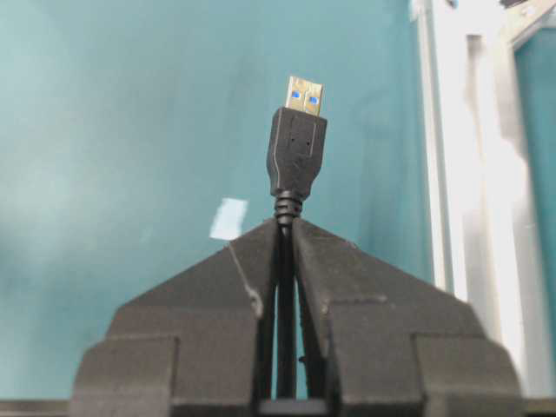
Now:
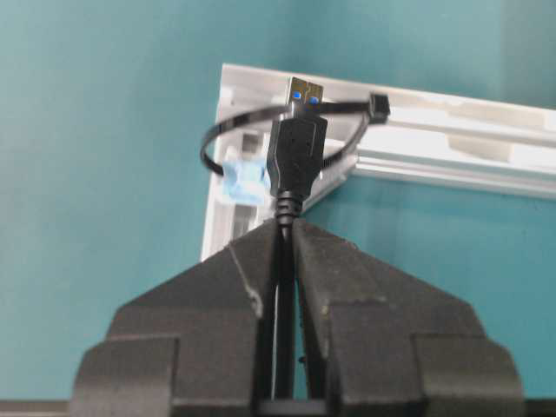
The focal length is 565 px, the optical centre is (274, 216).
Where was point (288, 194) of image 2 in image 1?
moved
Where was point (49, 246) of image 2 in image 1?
[281, 101]
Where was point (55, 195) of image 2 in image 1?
[278, 60]
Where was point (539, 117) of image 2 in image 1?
out of view
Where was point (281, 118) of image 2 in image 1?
moved
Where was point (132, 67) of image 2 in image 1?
out of view
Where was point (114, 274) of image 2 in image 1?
[343, 120]
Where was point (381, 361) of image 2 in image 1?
on the gripper
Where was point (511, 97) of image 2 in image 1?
out of view
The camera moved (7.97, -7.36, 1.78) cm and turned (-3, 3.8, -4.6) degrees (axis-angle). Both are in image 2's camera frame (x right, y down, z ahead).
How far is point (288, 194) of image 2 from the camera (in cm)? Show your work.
Same point in image 1: it moved, so can't triangulate
Estimated depth ≈ 16.1 cm
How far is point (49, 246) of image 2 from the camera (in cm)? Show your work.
Same point in image 1: (281, 101)
Lens distortion: small
Corrected for the turn = (281, 101) rotated by (3, -3.8, 4.6) degrees = (254, 69)
Disparity in x = 254 - 49 = 205 px
Pixels from centre = 254 - 274 = -20 px
Depth = (focal length · move right - pixels from centre · move ahead) / disparity = (565 · 7.97 - (-20) · 1.78) / 205 = (4503.05 - (-35.6)) / 205 = 4538.65 / 205 = 22.1 cm
